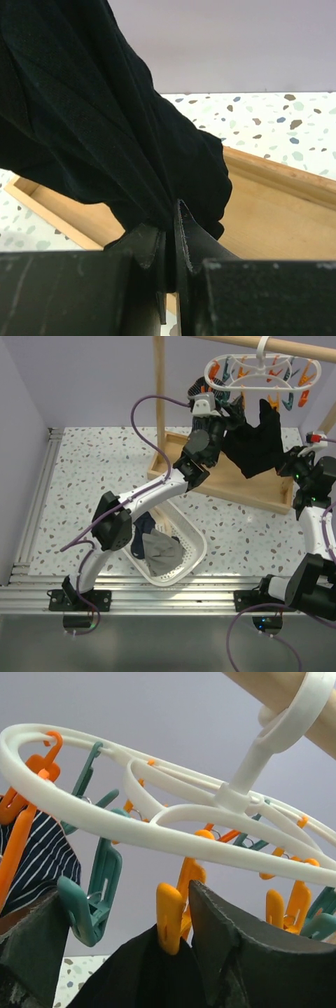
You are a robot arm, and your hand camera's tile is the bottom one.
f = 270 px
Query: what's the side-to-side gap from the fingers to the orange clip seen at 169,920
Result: Right: 2.0 cm.
